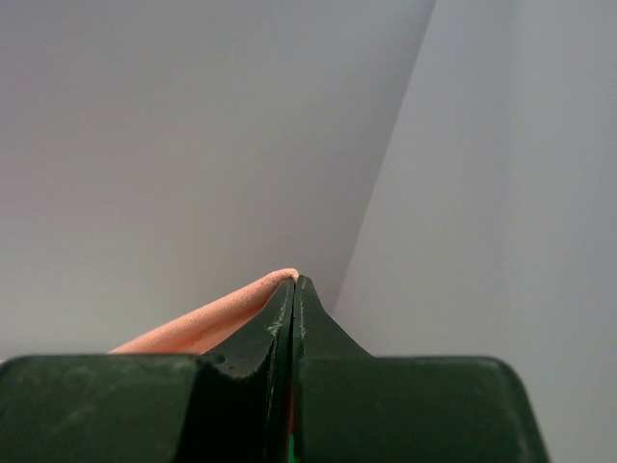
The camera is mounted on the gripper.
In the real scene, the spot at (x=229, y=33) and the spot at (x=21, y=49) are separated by 305 mm, point to point.
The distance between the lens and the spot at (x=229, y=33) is 617 mm.
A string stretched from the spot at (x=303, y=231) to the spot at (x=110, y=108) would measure 429 mm.
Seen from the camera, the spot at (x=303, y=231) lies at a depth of 835 mm.
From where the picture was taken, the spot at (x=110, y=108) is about 623 mm away.
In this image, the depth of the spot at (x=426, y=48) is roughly 695 mm.
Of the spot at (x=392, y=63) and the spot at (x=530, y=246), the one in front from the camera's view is the spot at (x=530, y=246).
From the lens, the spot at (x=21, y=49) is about 554 mm away.
